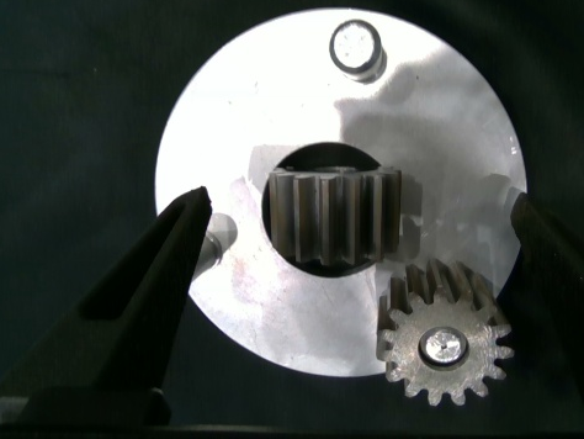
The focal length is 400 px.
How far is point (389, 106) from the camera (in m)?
0.128
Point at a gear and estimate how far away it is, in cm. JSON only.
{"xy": [441, 321], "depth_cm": 11.6}
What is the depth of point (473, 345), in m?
0.116
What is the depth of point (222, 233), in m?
0.147
